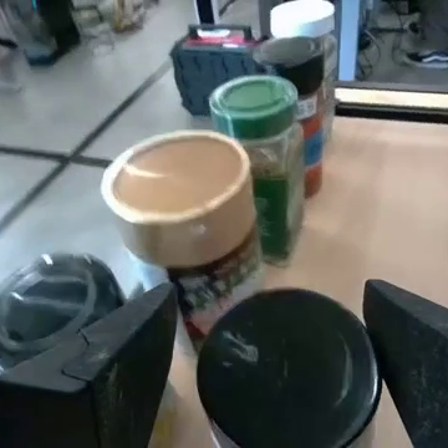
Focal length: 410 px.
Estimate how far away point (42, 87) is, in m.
2.76
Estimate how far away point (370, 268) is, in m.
0.25
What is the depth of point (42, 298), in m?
0.12
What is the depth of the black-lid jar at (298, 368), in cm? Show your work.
True span ≈ 4.0 cm
Opposite edges: (198, 368), (377, 368)
Span in the image = 377 − 198 = 179 px
Depth = focal length × true span / span in the image = 410 × 4.0 / 179 = 9.2 cm
